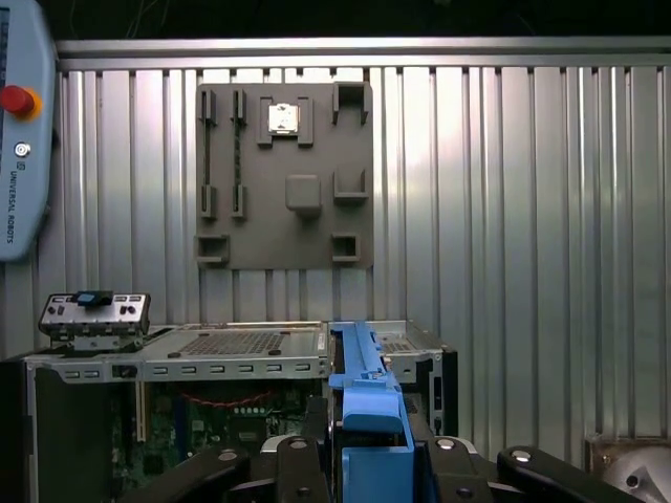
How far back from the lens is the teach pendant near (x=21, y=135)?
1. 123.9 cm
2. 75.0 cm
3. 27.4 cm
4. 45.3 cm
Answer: 4
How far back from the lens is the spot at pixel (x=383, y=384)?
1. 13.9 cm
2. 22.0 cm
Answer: 1
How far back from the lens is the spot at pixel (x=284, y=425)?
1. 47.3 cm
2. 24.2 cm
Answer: 1
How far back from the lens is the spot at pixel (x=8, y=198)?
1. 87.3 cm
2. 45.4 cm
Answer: 2
